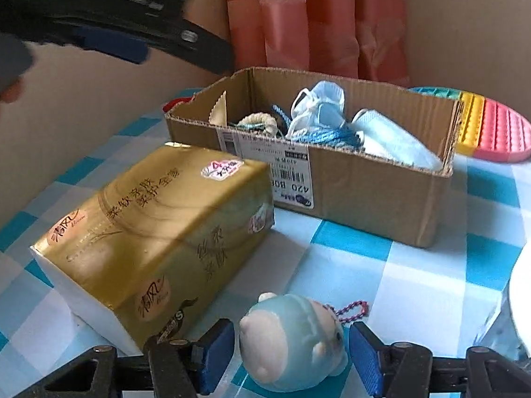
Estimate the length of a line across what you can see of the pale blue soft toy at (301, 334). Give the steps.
Actual size ≈ 3.7 cm
Edges: (297, 391), (305, 297)
Size in pixels = √((305 − 297)² + (391 − 297)²) = 94 px
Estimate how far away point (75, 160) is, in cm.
36.8
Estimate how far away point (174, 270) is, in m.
0.17
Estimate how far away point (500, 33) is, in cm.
73.9
